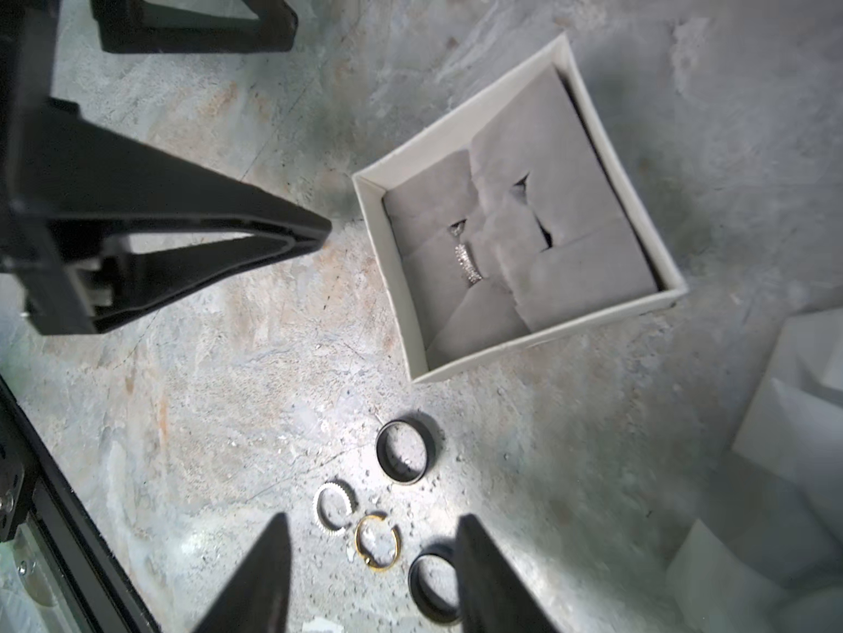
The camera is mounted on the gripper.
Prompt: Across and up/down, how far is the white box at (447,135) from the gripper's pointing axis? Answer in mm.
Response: Right by 25 millimetres and up by 85 millimetres.

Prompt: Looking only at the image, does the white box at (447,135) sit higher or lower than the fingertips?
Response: Higher.

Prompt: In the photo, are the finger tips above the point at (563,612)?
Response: Yes.

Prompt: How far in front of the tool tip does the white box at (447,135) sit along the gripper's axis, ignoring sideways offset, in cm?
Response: 7.4 centimetres.

